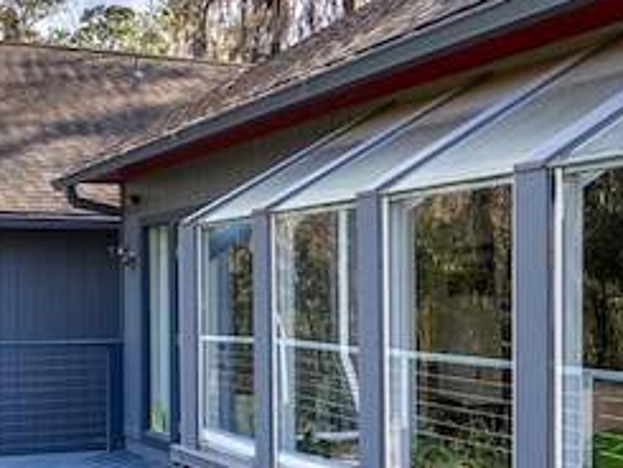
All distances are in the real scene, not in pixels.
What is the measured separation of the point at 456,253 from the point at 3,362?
6.53m

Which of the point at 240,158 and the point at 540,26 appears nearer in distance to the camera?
the point at 540,26

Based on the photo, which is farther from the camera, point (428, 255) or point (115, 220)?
point (115, 220)

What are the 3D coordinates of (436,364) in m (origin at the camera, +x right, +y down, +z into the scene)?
(0.44, 0.47, 3.74)

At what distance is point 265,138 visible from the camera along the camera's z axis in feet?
23.0

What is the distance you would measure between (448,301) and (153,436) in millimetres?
5137

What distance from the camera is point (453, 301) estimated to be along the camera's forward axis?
4080 millimetres

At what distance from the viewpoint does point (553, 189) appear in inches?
114

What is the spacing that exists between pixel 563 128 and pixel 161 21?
68.9 ft

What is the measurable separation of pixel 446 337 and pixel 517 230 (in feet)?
3.45

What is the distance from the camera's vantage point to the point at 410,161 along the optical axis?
382 cm

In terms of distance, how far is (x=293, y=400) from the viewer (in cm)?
435

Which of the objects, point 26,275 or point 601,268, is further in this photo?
point 26,275

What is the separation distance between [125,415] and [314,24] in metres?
9.32

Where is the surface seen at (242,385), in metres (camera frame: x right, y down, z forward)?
(-0.32, 0.70, 4.84)

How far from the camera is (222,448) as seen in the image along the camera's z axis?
4.89m

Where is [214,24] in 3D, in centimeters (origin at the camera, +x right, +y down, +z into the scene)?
(-172, -371, 1872)

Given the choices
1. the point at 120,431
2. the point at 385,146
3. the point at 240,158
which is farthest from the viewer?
the point at 120,431

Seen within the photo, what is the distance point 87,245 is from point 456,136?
6.91m

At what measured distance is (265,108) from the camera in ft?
19.2

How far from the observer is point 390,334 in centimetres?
369

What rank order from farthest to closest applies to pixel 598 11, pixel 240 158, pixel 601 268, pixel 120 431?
pixel 120 431 → pixel 240 158 → pixel 598 11 → pixel 601 268

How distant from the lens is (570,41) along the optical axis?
4038 mm
